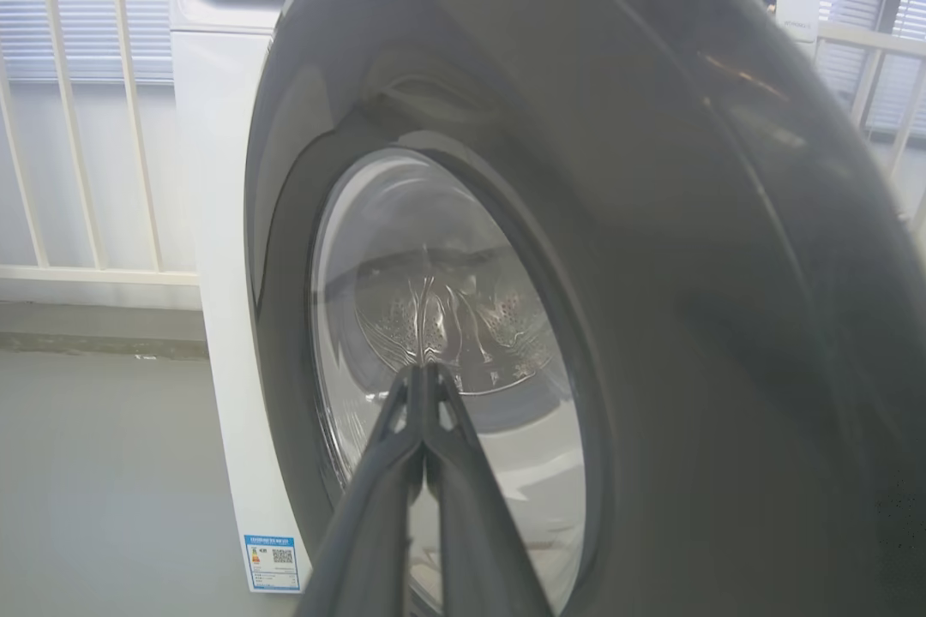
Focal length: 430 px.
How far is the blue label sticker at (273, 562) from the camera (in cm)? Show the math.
True size ≈ 6.2 cm
Opposite edges: (250, 566), (296, 560)
Size in pixels = √((296 − 250)² + (566 − 560)²) = 46 px
Distance = focal length × true size ÷ size in pixels = 430 × 6.2 ÷ 46 = 58.0 cm
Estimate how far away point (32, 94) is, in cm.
100.7
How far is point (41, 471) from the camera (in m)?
0.777
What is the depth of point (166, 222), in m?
1.142
